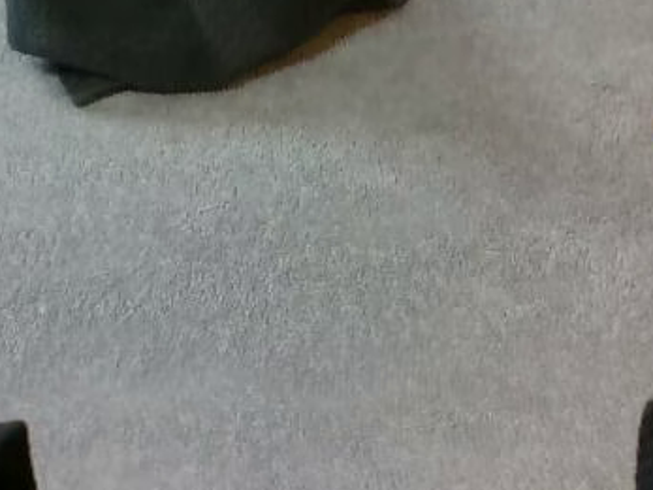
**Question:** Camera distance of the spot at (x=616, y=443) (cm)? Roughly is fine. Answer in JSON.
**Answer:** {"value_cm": 38}

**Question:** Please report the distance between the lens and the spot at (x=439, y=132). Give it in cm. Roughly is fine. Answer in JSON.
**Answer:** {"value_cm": 49}

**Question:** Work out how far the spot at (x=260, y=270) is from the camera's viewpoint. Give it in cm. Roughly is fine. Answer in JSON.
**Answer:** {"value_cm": 44}

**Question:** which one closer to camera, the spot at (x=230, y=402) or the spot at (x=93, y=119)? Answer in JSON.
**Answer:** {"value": "spot at (x=230, y=402)"}

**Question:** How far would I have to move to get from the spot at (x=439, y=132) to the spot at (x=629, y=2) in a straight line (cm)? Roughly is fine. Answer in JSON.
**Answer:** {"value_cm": 12}

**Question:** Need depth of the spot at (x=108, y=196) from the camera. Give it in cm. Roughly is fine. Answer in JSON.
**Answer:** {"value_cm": 49}

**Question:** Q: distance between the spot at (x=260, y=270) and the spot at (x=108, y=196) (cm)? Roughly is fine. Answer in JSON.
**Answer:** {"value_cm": 8}

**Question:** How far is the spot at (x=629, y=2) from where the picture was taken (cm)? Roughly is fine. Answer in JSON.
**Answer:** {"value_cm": 53}

